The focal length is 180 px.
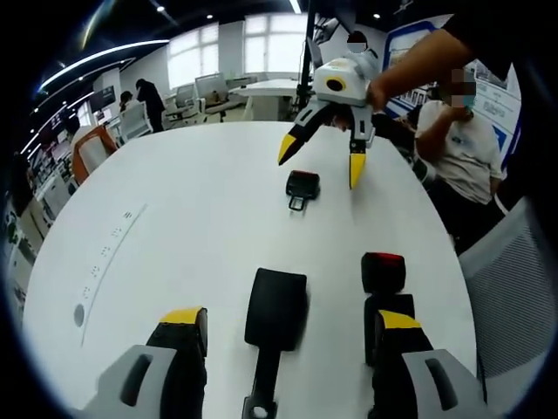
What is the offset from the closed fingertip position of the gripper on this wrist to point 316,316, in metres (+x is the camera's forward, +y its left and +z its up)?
(0.060, -0.026, -0.035)

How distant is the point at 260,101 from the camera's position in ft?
6.03

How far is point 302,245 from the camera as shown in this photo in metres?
0.23

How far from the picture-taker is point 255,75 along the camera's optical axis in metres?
2.93

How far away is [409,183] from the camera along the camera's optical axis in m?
0.35

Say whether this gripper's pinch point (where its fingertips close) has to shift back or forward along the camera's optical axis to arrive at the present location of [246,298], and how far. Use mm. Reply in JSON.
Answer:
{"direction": "forward", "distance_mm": 70}

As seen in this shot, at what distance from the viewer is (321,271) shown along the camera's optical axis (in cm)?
21.1

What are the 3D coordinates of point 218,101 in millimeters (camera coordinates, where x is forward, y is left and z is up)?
(1889, 894, 1620)

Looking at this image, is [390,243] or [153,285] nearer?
[153,285]

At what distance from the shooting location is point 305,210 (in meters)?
0.28

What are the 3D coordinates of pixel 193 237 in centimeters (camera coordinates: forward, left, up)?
(23.7, 13.2, -1.6)

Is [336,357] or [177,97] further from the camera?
[177,97]

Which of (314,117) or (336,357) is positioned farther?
(314,117)

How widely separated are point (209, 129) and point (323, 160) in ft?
1.41

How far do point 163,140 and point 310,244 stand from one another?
0.65m

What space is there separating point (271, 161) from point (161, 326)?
1.179 ft

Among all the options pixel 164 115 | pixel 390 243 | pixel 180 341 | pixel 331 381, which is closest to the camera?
pixel 180 341

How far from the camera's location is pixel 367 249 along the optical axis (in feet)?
0.76

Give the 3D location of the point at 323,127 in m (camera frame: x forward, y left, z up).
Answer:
(0.557, -0.122, 0.337)

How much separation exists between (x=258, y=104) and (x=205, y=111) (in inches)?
26.01

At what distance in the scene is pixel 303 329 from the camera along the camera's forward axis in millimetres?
166

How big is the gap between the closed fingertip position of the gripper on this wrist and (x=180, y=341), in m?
0.07

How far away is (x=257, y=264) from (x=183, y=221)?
0.470ft

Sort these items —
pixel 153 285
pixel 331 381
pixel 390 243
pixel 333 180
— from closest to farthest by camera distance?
pixel 331 381, pixel 153 285, pixel 390 243, pixel 333 180

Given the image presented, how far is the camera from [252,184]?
1.046 feet

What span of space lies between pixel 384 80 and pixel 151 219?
0.47 m

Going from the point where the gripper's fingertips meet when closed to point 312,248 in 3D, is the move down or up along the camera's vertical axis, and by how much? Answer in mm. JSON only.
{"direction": "up", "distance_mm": 31}
